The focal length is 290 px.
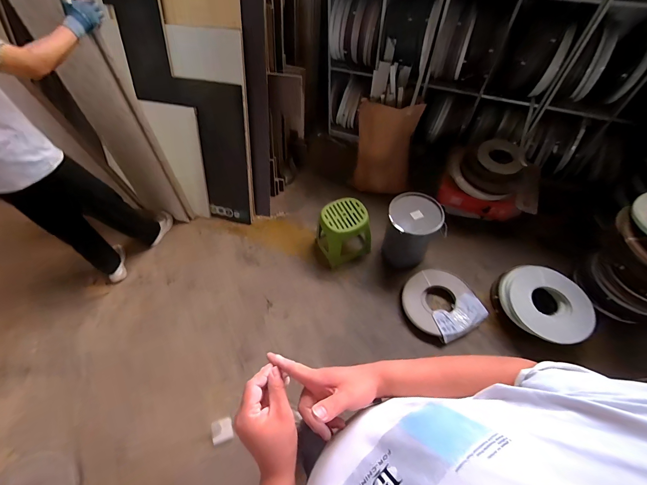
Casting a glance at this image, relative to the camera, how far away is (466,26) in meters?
1.58

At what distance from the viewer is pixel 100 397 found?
58.35 inches

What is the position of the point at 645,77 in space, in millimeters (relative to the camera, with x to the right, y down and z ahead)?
(1580, -811, 1435)

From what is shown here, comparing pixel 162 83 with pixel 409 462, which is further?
pixel 162 83

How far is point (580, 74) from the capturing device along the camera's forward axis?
1529 millimetres

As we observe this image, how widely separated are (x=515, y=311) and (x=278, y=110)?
72.24 inches

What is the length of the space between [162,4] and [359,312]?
189.0 cm

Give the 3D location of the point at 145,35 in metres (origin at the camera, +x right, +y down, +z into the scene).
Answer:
(-0.899, -1.045, 1.476)

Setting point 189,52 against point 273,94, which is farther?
point 273,94

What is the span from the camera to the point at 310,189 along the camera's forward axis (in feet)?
7.34

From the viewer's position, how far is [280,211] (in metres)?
2.06

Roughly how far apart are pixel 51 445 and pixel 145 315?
2.162 ft

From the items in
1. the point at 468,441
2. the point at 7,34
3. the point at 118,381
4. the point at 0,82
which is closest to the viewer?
the point at 468,441

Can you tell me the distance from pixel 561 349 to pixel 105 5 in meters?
2.81

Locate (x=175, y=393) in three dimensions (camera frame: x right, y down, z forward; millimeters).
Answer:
(-721, 740, 1428)

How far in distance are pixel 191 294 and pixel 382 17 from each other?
1.92 m

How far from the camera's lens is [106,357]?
158.1 cm

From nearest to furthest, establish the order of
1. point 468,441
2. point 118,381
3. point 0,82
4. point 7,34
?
point 468,441 < point 0,82 < point 118,381 < point 7,34

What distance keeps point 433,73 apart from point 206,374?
2.13 metres

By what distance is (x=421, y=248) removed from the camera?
5.500 ft

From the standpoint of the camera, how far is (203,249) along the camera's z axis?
1963mm

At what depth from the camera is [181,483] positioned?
1277 mm
